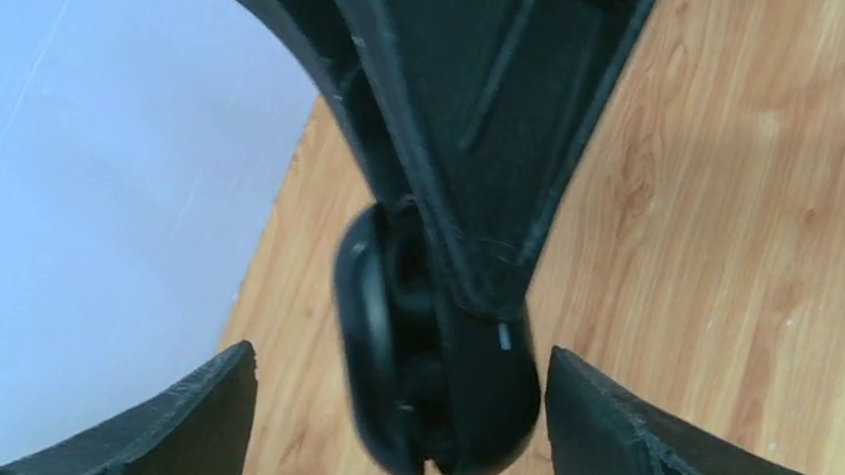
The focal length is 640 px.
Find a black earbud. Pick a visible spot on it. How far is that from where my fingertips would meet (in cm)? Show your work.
Where the fingertips would meet: pixel (400, 360), depth: about 14.9 cm
Black earbud: pixel (440, 361), depth: about 13.6 cm
Forward = object depth - fingertip depth = 13.6 - 14.9 = -1.3 cm
Right of the fingertips: about 0.9 cm
Down from the fingertips: about -0.1 cm
Distance = sqrt(forward^2 + right^2 + down^2) = sqrt((-1.3)^2 + 0.9^2 + (-0.1)^2) = 1.6 cm
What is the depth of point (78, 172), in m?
0.473
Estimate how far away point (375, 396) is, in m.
0.137
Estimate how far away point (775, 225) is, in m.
0.371
